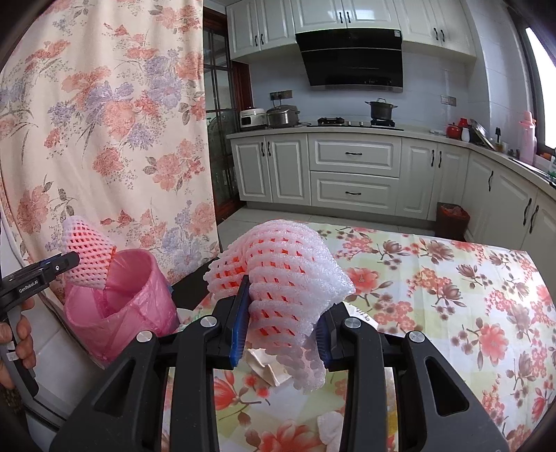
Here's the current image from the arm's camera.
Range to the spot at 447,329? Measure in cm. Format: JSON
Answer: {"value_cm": 23.2}
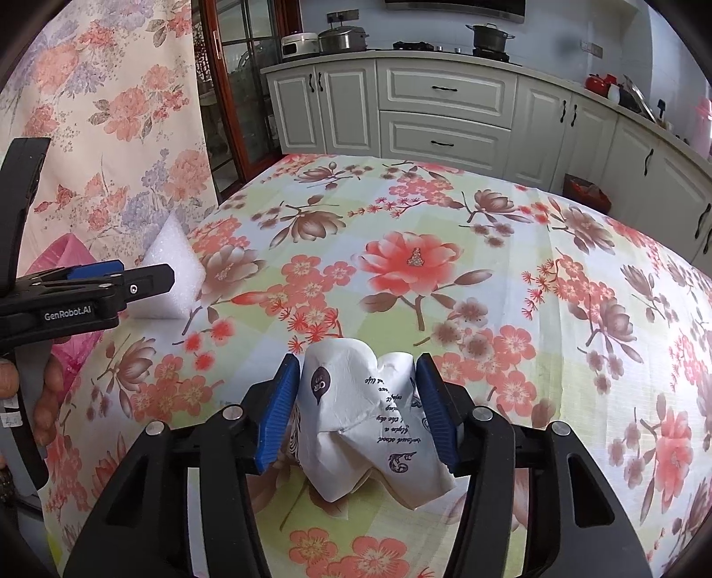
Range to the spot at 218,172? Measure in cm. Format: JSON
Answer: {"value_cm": 180.9}
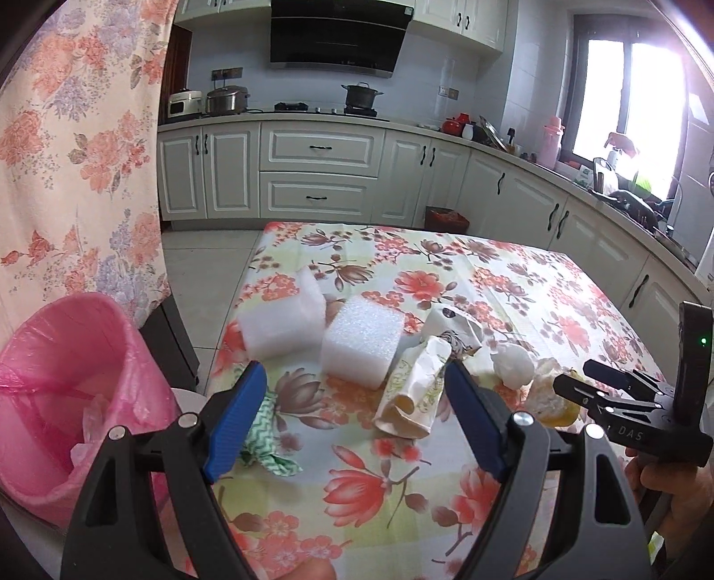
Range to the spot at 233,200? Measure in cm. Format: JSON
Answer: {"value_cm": 158.6}
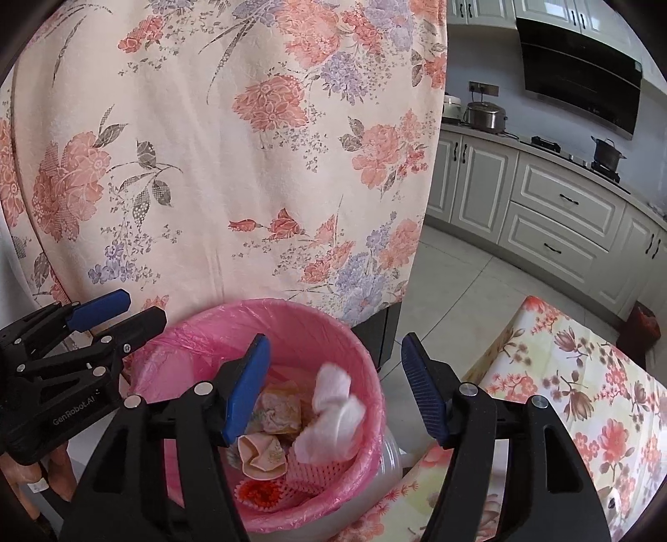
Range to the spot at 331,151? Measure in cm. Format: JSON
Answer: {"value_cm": 31.8}
